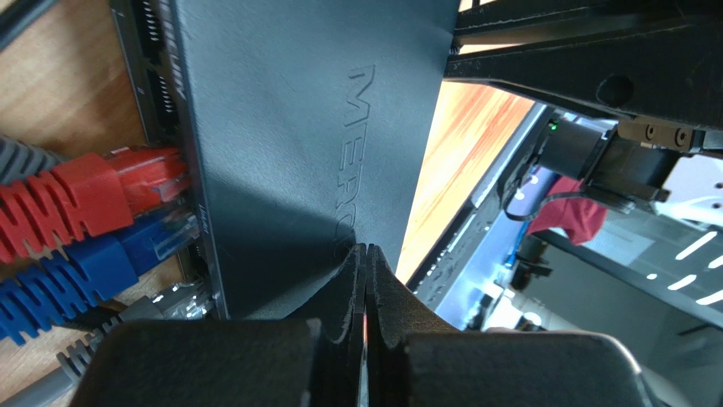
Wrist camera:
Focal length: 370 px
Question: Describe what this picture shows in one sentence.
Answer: A wrist camera looks past a black gripper at a dark box with embossed lettering on a wooden surface, with red, blue and grey network cables at its left side and robotic equipment in the background.

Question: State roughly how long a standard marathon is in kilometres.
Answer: A standard marathon is about 42.2 kilometres long.

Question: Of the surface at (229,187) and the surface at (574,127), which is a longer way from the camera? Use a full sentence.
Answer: Between the surface at (229,187) and the surface at (574,127), the more distant from the lens is the surface at (574,127).

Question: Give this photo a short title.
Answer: Gripper Beside Networking Gear

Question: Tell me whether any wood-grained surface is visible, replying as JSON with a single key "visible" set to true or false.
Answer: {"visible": true}

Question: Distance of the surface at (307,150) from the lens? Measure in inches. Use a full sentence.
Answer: The distance between the lens and the surface at (307,150) is 3.9 in.

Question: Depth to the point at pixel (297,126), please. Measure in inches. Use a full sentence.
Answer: The point at pixel (297,126) is at a depth of 3.6 in.

